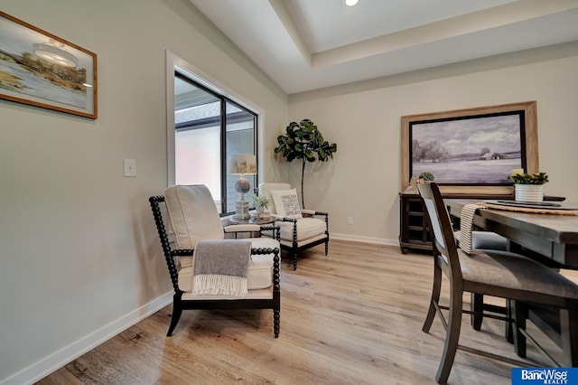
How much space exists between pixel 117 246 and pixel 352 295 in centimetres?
192

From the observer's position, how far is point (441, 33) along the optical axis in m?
2.61

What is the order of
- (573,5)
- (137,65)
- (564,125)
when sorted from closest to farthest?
(137,65), (573,5), (564,125)

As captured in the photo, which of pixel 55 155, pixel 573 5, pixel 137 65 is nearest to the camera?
pixel 55 155

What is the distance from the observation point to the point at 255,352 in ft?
4.36

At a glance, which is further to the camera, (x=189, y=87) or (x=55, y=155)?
(x=189, y=87)

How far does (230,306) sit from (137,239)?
2.89 ft

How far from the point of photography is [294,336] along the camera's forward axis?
4.79 feet

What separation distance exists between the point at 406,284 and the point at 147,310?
7.70ft

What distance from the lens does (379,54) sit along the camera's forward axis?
291 centimetres

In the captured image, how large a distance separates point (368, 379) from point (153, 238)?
174 cm

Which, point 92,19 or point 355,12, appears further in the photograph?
point 355,12

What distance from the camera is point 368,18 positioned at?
101 inches

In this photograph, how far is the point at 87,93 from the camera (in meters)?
1.35

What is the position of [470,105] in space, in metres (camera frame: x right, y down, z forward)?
(2.60, -1.25, 3.12)

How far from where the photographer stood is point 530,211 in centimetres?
109

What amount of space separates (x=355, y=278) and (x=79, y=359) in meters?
2.21

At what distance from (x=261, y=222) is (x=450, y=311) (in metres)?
1.72

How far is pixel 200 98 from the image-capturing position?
258 cm

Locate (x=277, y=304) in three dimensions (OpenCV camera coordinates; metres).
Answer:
(-0.07, 0.73, 1.44)

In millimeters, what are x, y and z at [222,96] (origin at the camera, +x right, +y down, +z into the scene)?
(-822, -1191, 2701)

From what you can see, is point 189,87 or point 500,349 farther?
point 189,87

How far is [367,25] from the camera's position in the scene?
2.70 metres
